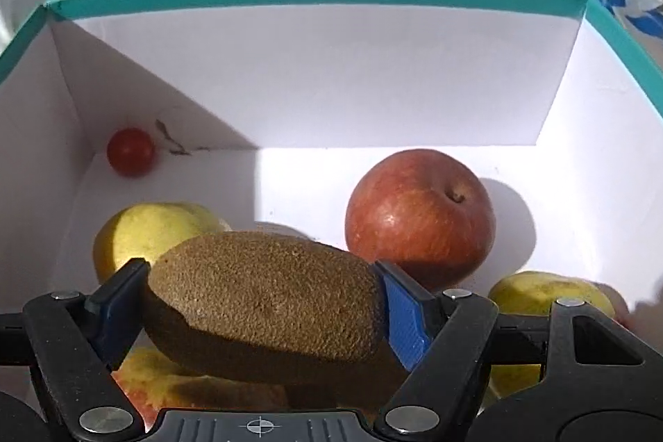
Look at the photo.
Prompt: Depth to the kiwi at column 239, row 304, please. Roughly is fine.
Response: Close to 12 centimetres.

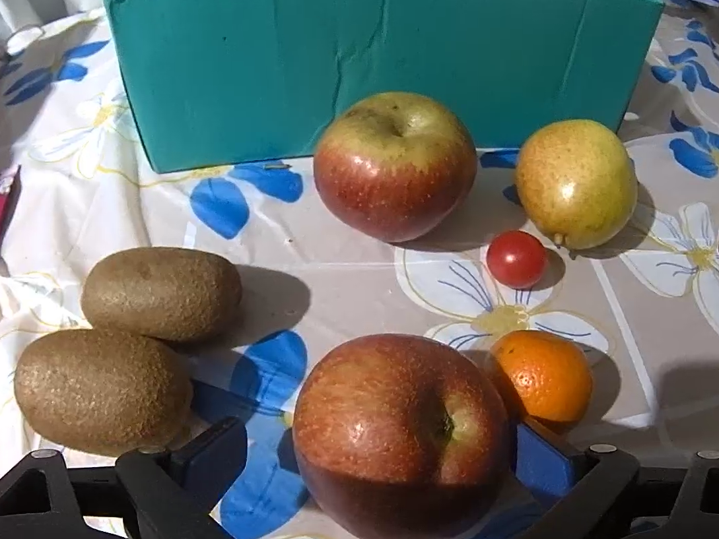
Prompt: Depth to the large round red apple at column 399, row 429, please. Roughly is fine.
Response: Close to 12 centimetres.

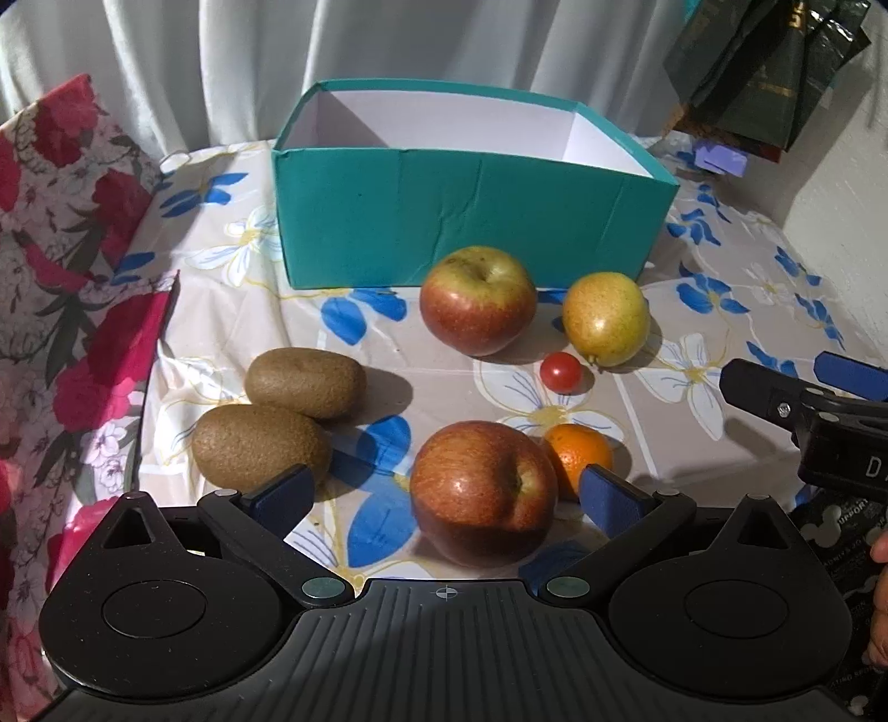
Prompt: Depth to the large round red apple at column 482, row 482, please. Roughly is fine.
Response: Close to 16 centimetres.

